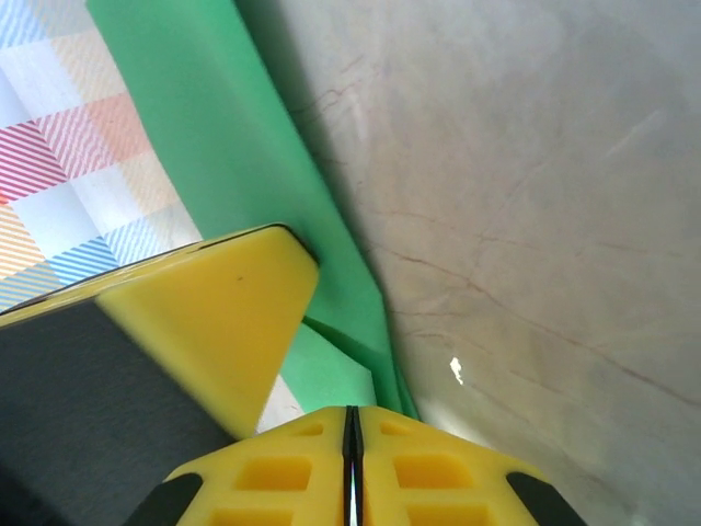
How much distance separates the camera from the surface at (102, 505)? Answer in a sentence.
=> The photo places the surface at (102, 505) at a depth of 0.070m.
How much distance separates the camera from the surface at (483, 416)? Answer in a sentence.
=> The photo places the surface at (483, 416) at a depth of 0.083m.
How much distance separates the camera from the surface at (19, 228)? Answer in a sentence.
=> The photo places the surface at (19, 228) at a depth of 0.574m.
How much distance separates the camera from the surface at (440, 302)? Answer in a sentence.
=> The photo places the surface at (440, 302) at a depth of 0.075m.
How much distance separates the camera from the surface at (164, 230)? Answer in a sentence.
=> The photo places the surface at (164, 230) at a depth of 0.232m.
How much distance separates the camera from the surface at (292, 105)? Answer in a sentence.
=> The photo places the surface at (292, 105) at a depth of 0.080m.
So how far away from us is the surface at (374, 498) in this picture? Answer in a sentence.
=> The range from the camera to the surface at (374, 498) is 0.056m.
How much distance lies between the surface at (483, 416) and the surface at (102, 505), point to point? Answer in a sentence.
=> The actual distance between the surface at (483, 416) and the surface at (102, 505) is close to 0.068m.
